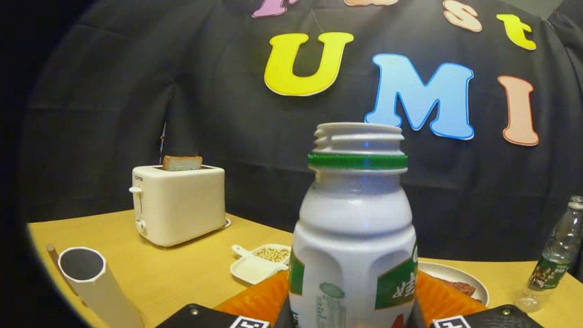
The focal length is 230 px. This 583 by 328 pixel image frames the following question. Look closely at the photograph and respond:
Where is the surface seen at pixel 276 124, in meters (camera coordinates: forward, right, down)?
(0.774, -0.056, -0.154)

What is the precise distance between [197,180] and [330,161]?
1.467 feet

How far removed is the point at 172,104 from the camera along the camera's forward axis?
42.33 inches

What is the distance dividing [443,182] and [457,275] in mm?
340

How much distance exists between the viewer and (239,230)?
1.784ft

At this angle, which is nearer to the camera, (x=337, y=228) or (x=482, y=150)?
(x=337, y=228)

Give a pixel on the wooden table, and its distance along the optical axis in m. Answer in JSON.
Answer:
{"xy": [181, 279], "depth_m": 0.293}

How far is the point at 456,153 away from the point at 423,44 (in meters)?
0.455

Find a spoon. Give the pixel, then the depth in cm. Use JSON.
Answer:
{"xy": [261, 262], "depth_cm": 34.9}

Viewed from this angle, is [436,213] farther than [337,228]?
Yes

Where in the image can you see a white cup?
[99, 290]

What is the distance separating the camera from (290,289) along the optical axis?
0.092 meters

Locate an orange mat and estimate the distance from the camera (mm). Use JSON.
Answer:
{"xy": [254, 301], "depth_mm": 94}

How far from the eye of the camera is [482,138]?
49.3 centimetres

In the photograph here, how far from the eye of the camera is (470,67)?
20.24 inches

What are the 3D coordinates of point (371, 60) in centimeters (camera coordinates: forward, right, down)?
(65.6, 24.2, -40.4)

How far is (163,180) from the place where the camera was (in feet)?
1.280

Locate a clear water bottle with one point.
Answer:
[558, 251]

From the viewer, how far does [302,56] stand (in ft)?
2.527

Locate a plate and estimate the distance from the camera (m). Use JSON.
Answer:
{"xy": [460, 276], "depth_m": 0.275}

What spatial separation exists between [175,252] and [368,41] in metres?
0.890

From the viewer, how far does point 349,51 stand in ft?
2.274

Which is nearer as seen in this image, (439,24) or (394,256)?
(394,256)
